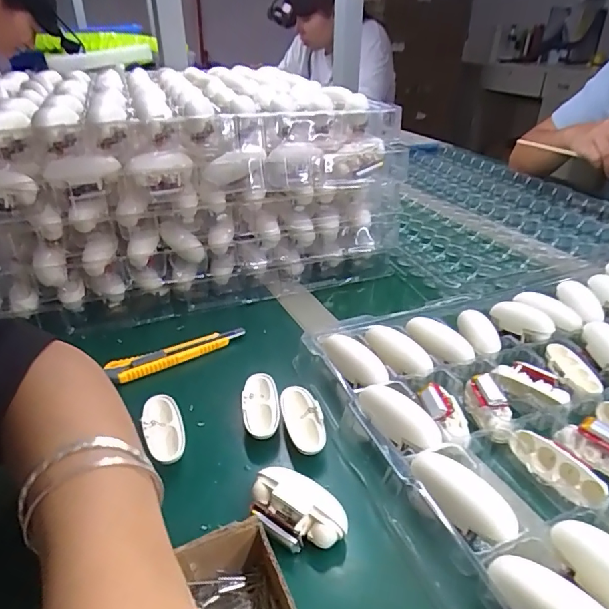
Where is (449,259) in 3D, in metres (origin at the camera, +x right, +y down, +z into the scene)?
(0.188, -0.058, 0.608)

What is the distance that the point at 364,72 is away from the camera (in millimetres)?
1545

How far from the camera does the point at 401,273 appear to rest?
59.3 cm

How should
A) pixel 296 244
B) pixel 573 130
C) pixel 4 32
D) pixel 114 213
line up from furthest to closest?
1. pixel 4 32
2. pixel 573 130
3. pixel 296 244
4. pixel 114 213

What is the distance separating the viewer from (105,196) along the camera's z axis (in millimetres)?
453

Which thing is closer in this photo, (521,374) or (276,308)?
(521,374)

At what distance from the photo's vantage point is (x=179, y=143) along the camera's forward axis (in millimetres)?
472

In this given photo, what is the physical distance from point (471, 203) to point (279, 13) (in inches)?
49.88

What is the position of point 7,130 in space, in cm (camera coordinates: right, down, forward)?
(-25.0, -14.6, 39.6)

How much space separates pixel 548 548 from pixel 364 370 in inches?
6.50

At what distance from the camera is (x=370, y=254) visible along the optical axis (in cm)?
59.0

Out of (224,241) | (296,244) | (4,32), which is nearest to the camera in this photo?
(224,241)

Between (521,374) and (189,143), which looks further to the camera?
(189,143)

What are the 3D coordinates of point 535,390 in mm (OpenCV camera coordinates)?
(185, 69, 377)

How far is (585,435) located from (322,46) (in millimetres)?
1680

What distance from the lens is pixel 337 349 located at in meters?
0.398

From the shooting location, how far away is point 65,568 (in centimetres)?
16.7

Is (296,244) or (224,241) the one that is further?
(296,244)

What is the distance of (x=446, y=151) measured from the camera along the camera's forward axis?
3.489 feet

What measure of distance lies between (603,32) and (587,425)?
2438mm

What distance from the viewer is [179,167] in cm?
45.6

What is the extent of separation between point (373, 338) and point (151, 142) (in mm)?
283

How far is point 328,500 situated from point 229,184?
1.069 feet
